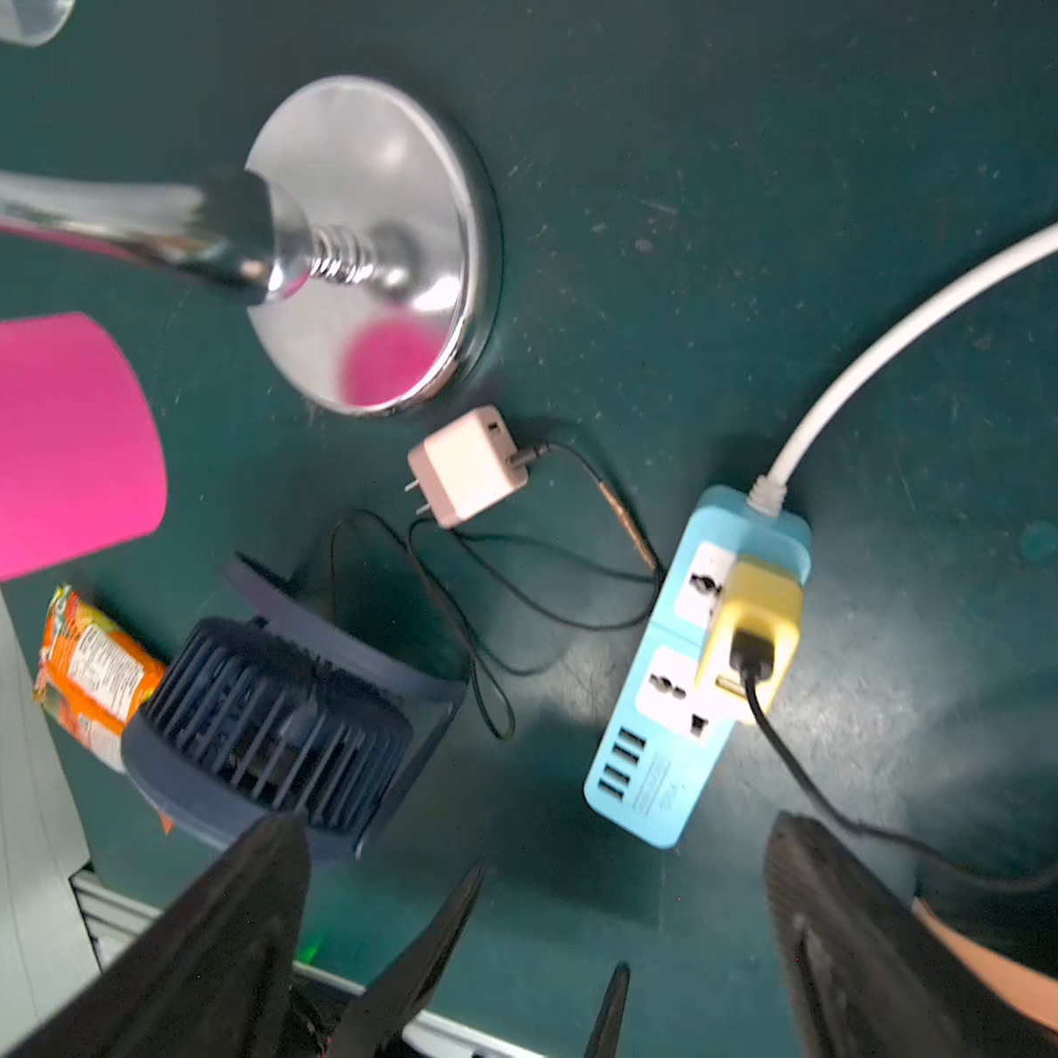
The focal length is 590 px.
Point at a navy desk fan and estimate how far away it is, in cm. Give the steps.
Position in the image: (271, 725)
Edges: (172, 664), (400, 802)
Apparent size = √((400 − 172)² + (802 − 664)²) = 267 px
Physical size ≈ 13.5 cm
Depth = focal length × physical size ÷ apparent size = 590 × 13.5 ÷ 267 = 29.8 cm
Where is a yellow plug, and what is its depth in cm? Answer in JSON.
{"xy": [760, 607], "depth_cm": 19.9}
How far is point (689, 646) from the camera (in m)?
0.25
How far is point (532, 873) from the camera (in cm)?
35.9
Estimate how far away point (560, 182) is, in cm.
25.9
